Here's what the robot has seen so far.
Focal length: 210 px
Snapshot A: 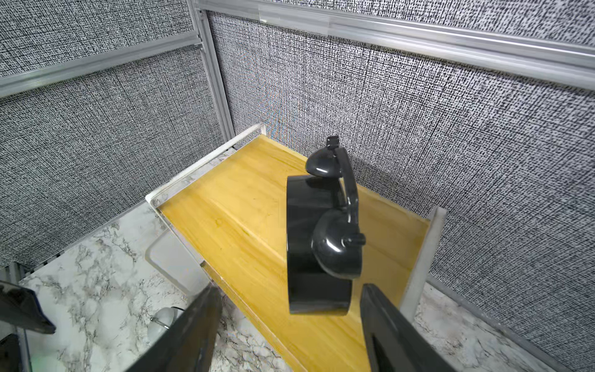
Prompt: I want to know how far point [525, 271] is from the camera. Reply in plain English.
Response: Roughly 16 in from the viewpoint.

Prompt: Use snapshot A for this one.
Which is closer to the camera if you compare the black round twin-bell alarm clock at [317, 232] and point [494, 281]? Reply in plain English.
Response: The black round twin-bell alarm clock at [317, 232] is closer to the camera.

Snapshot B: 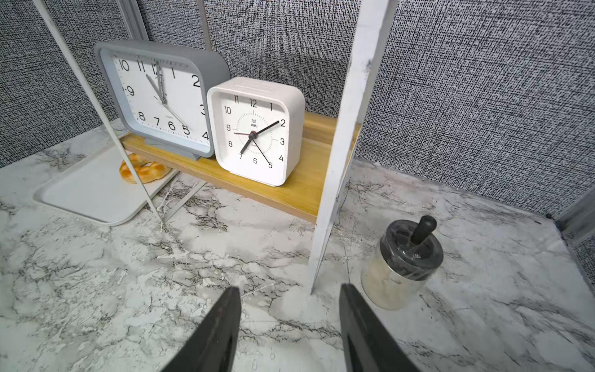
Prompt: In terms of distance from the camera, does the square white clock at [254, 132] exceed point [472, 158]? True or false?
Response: False

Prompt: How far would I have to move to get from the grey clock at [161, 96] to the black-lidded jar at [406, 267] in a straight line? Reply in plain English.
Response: About 13 in apart.

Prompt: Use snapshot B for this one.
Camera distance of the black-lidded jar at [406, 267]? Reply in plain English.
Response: Roughly 9 in from the viewpoint.

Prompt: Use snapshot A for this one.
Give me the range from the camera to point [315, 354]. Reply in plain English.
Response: 7 in.

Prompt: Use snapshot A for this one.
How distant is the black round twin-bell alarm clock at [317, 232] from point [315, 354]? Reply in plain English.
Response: Straight line: 4 in.

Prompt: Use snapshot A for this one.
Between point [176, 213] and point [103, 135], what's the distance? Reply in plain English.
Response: ~22 in

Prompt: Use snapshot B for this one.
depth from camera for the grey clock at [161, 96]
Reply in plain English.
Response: About 9 in.

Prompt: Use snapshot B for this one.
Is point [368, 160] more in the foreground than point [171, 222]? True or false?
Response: False

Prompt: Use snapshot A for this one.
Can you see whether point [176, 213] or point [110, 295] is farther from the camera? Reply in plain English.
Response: Point [110, 295] lies farther out.

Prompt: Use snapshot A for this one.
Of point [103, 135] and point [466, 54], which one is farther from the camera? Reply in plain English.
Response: Point [103, 135] is the farther one.

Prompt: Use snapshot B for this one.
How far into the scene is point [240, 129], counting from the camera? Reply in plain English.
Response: It's 8 in away.

